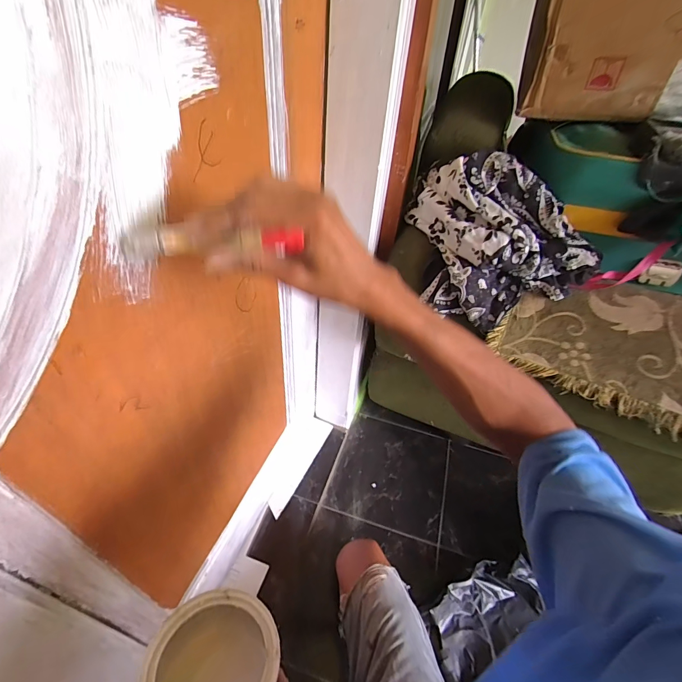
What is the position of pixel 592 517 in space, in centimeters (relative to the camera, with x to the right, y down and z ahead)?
(17.5, 12.3, 25.6)

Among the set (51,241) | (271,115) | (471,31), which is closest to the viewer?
(51,241)

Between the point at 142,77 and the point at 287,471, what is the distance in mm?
871

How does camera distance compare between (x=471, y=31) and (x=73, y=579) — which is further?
(x=471, y=31)

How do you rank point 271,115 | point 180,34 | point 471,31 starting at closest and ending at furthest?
point 180,34 < point 271,115 < point 471,31

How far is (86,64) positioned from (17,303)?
6.56 inches

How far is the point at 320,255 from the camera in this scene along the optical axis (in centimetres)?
25.3

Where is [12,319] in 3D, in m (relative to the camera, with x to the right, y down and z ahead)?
(-0.228, -0.015, 0.256)

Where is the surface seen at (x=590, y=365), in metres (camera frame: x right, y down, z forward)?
(0.386, 0.039, 0.569)

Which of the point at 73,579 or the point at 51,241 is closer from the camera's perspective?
the point at 51,241

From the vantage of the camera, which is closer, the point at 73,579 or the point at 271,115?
the point at 73,579

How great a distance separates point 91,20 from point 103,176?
9.3cm

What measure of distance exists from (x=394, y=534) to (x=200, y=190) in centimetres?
83.8

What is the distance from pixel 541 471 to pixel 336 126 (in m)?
0.535

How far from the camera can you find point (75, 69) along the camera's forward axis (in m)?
0.239

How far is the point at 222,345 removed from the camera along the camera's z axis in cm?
49.1

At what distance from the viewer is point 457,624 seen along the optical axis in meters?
0.747

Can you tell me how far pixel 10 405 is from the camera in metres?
0.267

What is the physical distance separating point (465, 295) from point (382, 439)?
60.1 centimetres

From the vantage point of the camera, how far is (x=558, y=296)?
1.851 ft

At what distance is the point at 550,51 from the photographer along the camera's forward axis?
56.4 centimetres

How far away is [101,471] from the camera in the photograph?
366 mm

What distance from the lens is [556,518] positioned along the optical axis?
0.274 meters
